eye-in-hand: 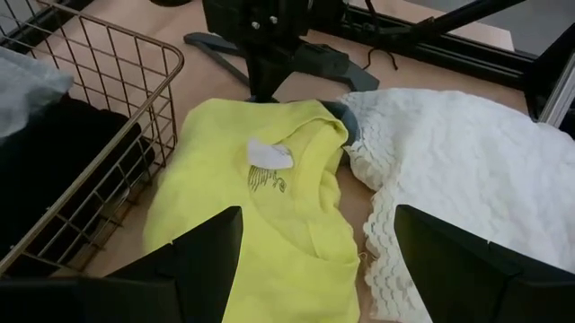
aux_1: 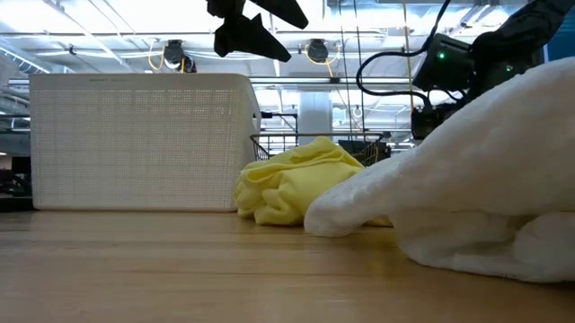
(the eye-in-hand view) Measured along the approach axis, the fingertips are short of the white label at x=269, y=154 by 0.18 meters.
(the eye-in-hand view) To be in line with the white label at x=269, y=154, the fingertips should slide 0.03 meters to the left.
